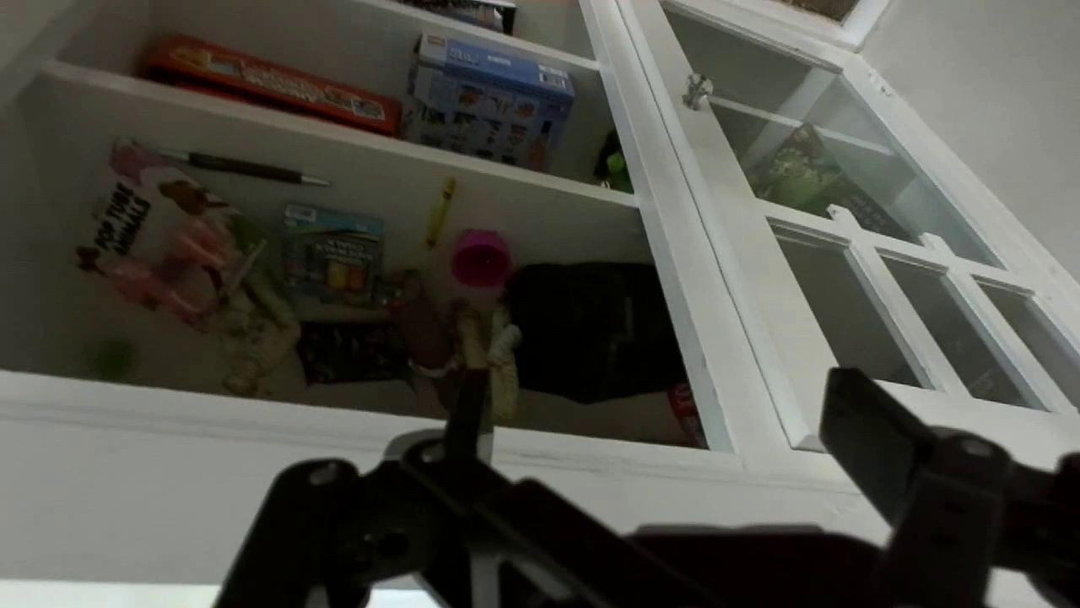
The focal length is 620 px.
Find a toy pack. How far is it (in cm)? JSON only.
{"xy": [493, 100], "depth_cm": 78.1}
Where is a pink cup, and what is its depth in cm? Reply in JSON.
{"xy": [482, 263], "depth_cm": 62.6}
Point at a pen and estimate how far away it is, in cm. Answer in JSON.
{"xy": [204, 161], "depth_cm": 53.9}
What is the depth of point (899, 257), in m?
0.637
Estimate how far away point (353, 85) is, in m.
0.811
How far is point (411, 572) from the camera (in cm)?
11.5
